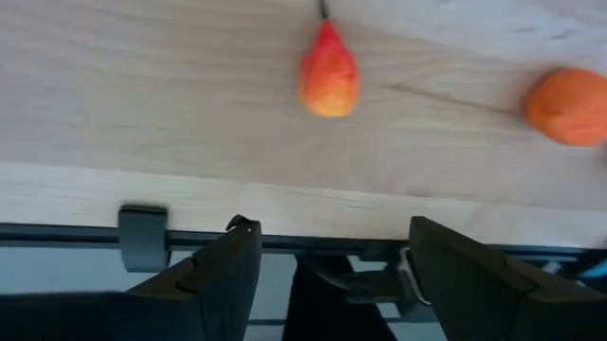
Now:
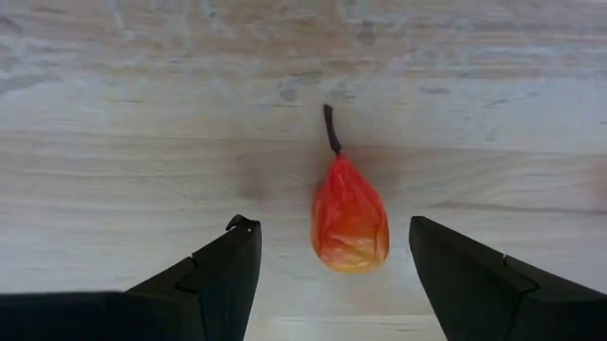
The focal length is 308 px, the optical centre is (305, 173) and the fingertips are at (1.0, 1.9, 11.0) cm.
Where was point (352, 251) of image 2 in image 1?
[330, 91]
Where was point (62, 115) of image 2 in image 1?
out of view
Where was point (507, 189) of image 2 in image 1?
[443, 80]
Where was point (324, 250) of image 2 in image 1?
[308, 91]
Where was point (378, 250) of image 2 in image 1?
[349, 93]
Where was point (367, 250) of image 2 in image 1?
[342, 93]
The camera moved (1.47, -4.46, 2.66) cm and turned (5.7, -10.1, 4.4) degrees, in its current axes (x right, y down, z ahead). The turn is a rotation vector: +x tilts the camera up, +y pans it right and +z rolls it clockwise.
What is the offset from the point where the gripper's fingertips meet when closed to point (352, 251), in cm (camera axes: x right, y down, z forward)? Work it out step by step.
Same point in image 1: (330, 91)
Lens distortion: small
Corrected for the turn = (330, 91) rotated by (-5.7, 10.1, -4.4) degrees = (380, 118)
Shift in y = 118 - 251 = -133 px
Pixels from centre = 118 - 173 = -55 px
Depth = (focal length * move down - pixels from centre * move ahead) / shift = (308 * (-4.46) - (-55) * 2.66) / (-133) = (-1373.68 - (-146.3)) / (-133) = -1227.38 / (-133) = 9.2 cm
Right of the camera = (x - centre x) * depth / focal length = (352 - 305) * 9.2 / 308 = 1.4 cm
Down from the camera = (y - centre y) * depth / focal length = (251 - 173) * 9.2 / 308 = 2.3 cm
Offset = (right, down, depth) - fingertips = (1.4, 2.3, 9.2) - (1.0, 1.9, 11.0) = (0.4, 0.4, -1.8) cm
Would closing now pinch that exact spot? yes
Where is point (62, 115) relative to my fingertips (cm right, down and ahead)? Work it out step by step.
Same point in image 1: out of view, so can't triangulate
Depth by eye: about 9.2 cm
Right of the camera = (x - centre x) * depth / focal length = (62 - 305) * 9.2 / 308 = -7.3 cm
Down from the camera = (y - centre y) * depth / focal length = (115 - 173) * 9.2 / 308 = -1.7 cm
Offset = (right, down, depth) - fingertips = (-7.3, -1.7, 9.2) - (1.0, 1.9, 11.0) = (-8.3, -3.6, -1.8) cm
Would closing now pinch that exact spot? no
